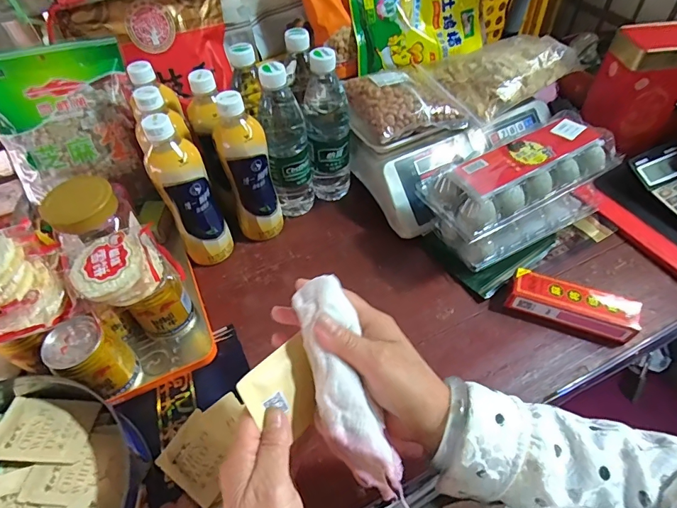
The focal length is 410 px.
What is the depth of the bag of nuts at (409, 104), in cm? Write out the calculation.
Endpoints: (352, 130), (459, 103)
Real size ≈ 15.2 cm
Size in pixels = √((459 - 352)² + (130 - 103)²) = 110 px
Depth = focal length × real size / size in pixels = 410 × 15.2 / 110 = 56.7 cm
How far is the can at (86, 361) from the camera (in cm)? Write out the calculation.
Endpoints: (47, 334), (141, 379)
Real size ≈ 10.9 cm
Size in pixels = √((141 - 47)² + (379 - 334)²) = 104 px
Depth = focal length × real size / size in pixels = 410 × 10.9 / 104 = 43.0 cm
